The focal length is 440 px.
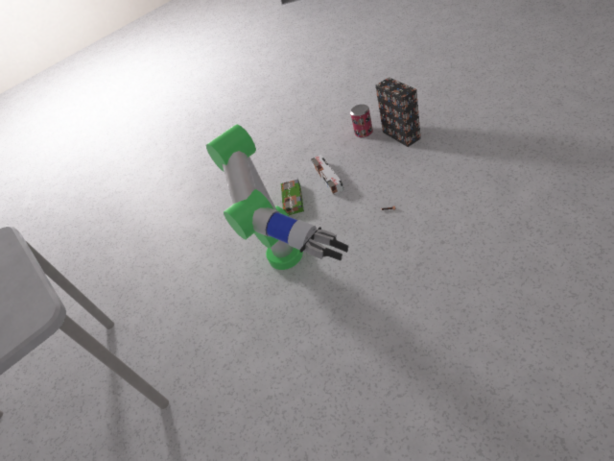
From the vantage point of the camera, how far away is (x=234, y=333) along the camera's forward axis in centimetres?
126.7

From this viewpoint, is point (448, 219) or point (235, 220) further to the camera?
point (448, 219)

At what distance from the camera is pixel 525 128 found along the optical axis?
1540mm

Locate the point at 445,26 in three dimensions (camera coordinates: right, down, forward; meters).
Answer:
(0.691, -1.017, 2.191)

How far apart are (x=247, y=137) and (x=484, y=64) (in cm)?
127.0

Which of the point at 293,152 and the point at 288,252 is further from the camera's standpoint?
the point at 293,152

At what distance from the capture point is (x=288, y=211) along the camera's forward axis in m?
1.53

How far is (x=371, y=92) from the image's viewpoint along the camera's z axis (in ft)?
6.40

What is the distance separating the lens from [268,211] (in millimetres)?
1058

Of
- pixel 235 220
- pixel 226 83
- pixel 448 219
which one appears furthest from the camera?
pixel 226 83

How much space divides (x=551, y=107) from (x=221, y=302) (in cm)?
134.2

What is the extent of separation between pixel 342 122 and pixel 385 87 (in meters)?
0.33

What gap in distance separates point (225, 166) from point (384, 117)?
78.6cm

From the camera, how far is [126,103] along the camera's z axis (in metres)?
2.55

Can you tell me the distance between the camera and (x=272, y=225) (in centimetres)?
104.3

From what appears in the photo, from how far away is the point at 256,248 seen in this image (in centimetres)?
147.8

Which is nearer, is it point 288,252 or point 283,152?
point 288,252

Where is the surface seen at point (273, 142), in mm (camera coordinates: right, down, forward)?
(-142, -376, 1881)

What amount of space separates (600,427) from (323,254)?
660 millimetres

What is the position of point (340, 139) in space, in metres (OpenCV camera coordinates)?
(0.134, -0.366, 1.773)

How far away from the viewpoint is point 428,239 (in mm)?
1318

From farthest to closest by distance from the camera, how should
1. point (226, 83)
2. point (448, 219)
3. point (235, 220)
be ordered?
1. point (226, 83)
2. point (448, 219)
3. point (235, 220)

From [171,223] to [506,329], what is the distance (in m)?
1.21
